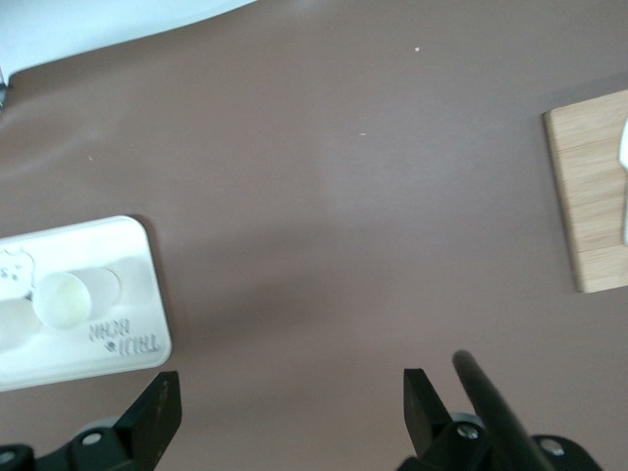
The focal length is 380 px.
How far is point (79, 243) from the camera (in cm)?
54.2
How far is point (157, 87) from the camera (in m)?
0.514
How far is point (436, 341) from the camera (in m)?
0.518
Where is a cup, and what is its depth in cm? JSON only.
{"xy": [69, 298], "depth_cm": 47.2}
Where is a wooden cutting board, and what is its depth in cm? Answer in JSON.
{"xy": [585, 130], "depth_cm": 46.4}
